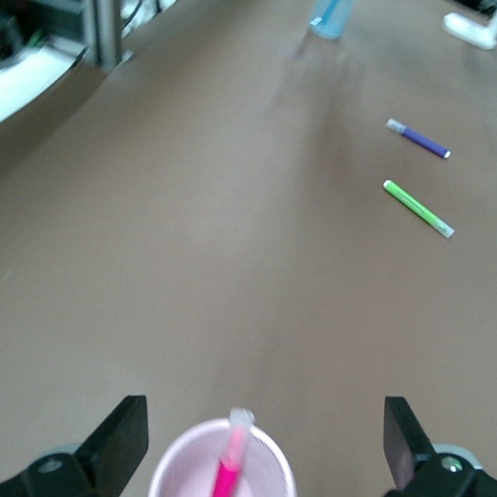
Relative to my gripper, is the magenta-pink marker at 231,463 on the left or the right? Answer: Left!
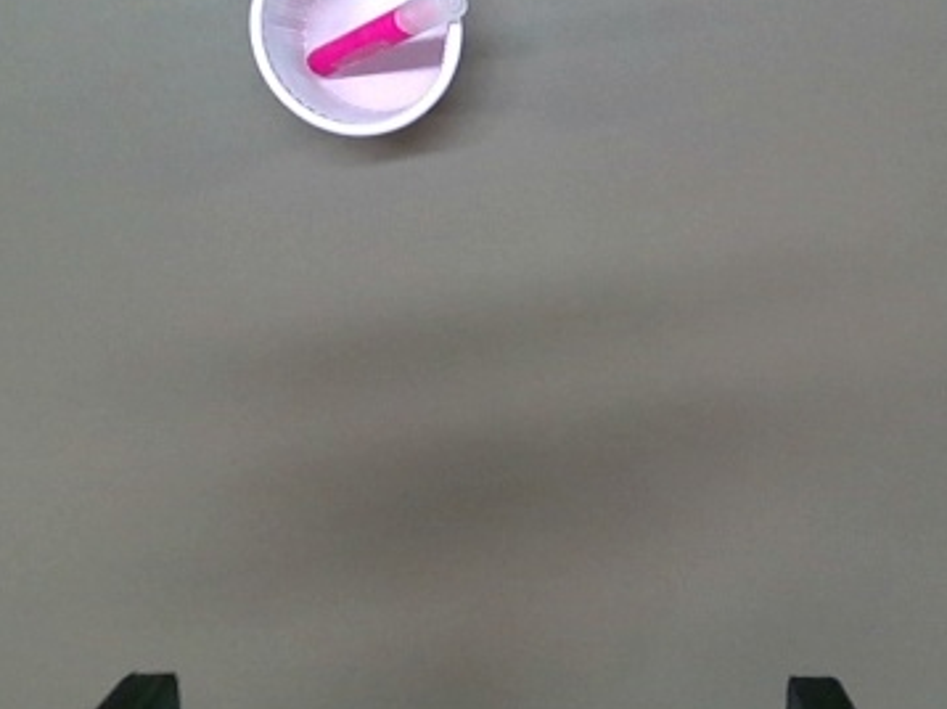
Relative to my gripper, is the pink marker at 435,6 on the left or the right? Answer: Left!
